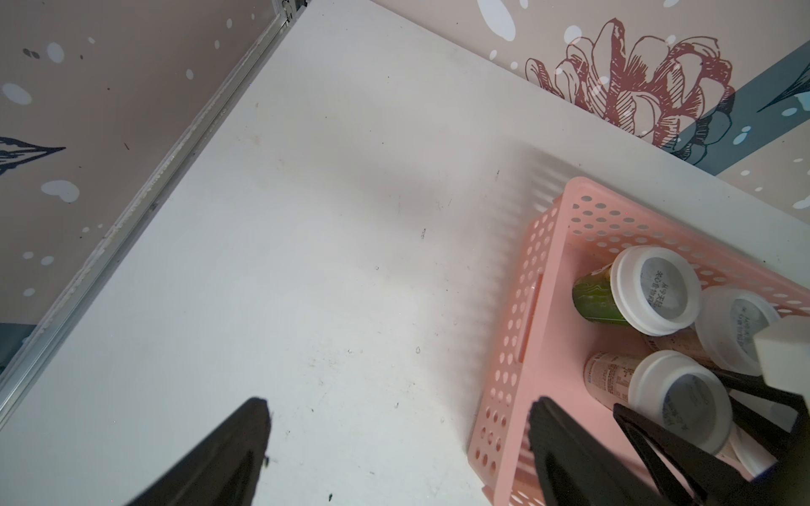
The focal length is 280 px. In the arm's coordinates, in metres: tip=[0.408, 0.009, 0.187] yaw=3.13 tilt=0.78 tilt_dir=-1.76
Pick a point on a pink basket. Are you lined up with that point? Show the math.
Pink basket: pixel (608, 220)
Spot straight below the gripper: (367, 364)
Offset right in the picture ≈ 0.224 m
Offset up in the picture ≈ 0.123 m
Picture right, in the arm's axes = (cos(yaw), sin(yaw)) = (cos(3.13), sin(3.13)) = (-1.000, 0.012)
Picture up, in the arm's axes = (-sin(yaw), cos(yaw)) = (-0.012, -1.000)
Move = offset right · picture right + offset up · picture up = 0.224 · (-1.000, 0.012) + 0.123 · (-0.012, -1.000) = (-0.225, -0.120) m
Target = tip + move = (0.408, 0.009) + (-0.225, -0.120) = (0.183, -0.111) m
Length of the move = √((-0.225)² + (-0.120)²) = 0.255 m
Lined up (within 0.02 m)? 0.255 ≥ 0.02, so no
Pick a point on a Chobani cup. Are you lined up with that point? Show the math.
Chobani cup: pixel (662, 385)
Spot straight below the gripper: (367, 364)
Offset right in the picture ≈ 0.199 m
Offset up in the picture ≈ -0.009 m
Picture right, in the arm's axes = (cos(yaw), sin(yaw)) = (cos(3.13), sin(3.13)) = (-1.000, 0.012)
Picture up, in the arm's axes = (-sin(yaw), cos(yaw)) = (-0.012, -1.000)
Move = offset right · picture right + offset up · picture up = 0.199 · (-1.000, 0.012) + (-0.009) · (-0.012, -1.000) = (-0.199, 0.011) m
Target = tip + move = (0.408, 0.009) + (-0.199, 0.011) = (0.209, 0.020) m
Length of the move = √((-0.199)² + 0.011²) = 0.199 m
Lined up (within 0.02 m)? 0.199 ≥ 0.02, so no
